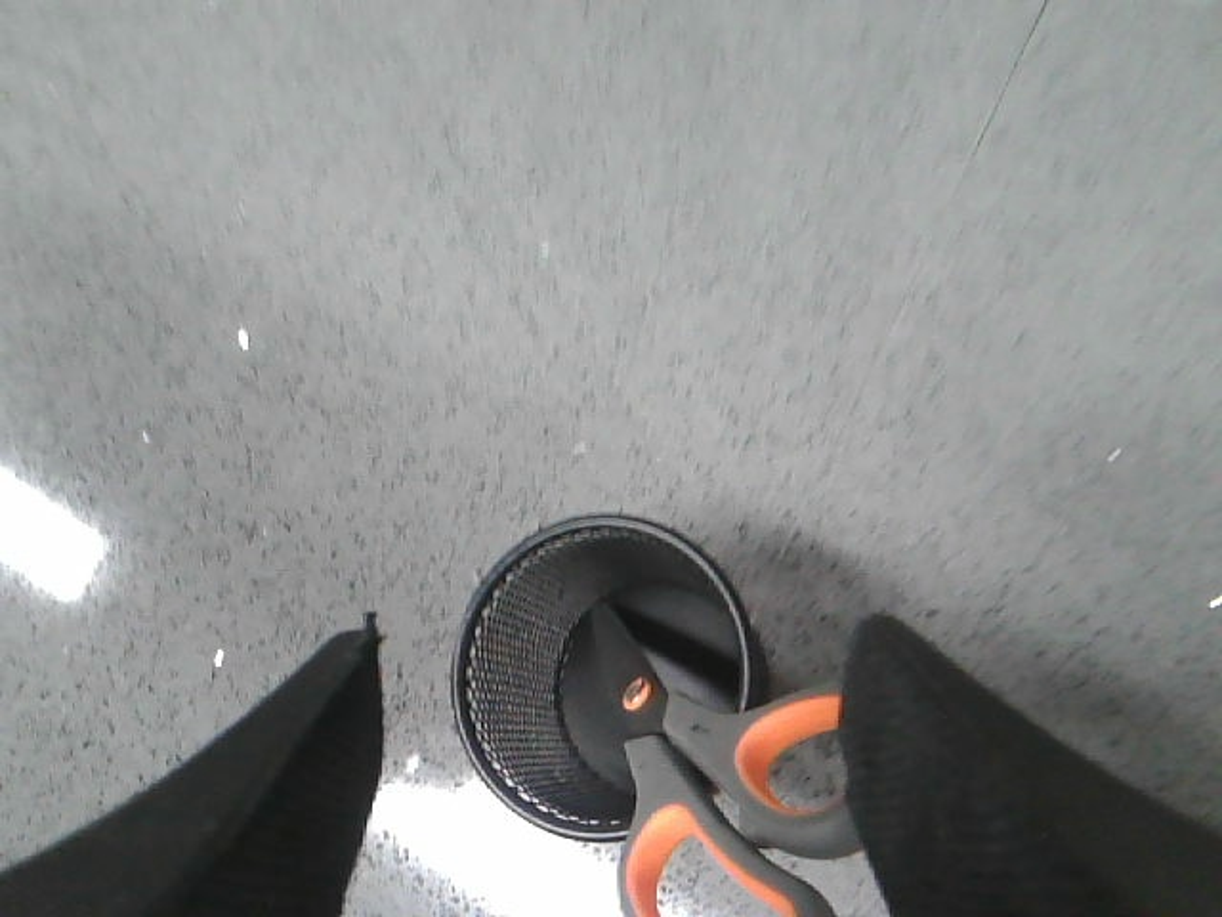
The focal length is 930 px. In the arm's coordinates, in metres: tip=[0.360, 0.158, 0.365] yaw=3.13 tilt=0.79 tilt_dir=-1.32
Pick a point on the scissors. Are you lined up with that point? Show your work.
Scissors: pixel (680, 744)
Going straight down, the gripper lands at: (749, 754)
Offset right in the picture ≈ -0.018 m
Offset up in the picture ≈ 0.005 m
Picture right, in the arm's axes = (cos(yaw), sin(yaw)) = (cos(3.13), sin(3.13)) = (-1.000, 0.012)
Picture up, in the arm's axes = (-sin(yaw), cos(yaw)) = (-0.012, -1.000)
Move = offset right * picture right + offset up * picture up = -0.018 * (-1.000, 0.012) + 0.005 * (-0.012, -1.000) = (0.018, -0.005) m
New position = tip + move = (0.360, 0.158) + (0.018, -0.005) = (0.378, 0.153) m
Distance to move = sqrt(0.018^2 + (-0.005)^2) = 0.019 m
Lined up (within 0.02 m)? 0.019 < 0.02, so yes
